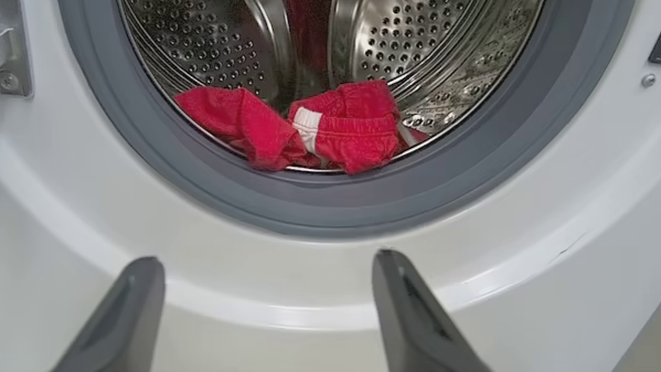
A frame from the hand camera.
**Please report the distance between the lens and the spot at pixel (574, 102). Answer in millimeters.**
347 mm.

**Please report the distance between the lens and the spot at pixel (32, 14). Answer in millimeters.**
268 mm.

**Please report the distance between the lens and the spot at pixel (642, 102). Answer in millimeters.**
354 mm.

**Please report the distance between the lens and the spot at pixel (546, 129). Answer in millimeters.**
358 mm.

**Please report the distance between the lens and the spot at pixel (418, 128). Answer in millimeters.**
447 mm.

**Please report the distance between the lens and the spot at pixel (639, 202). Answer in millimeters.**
380 mm.

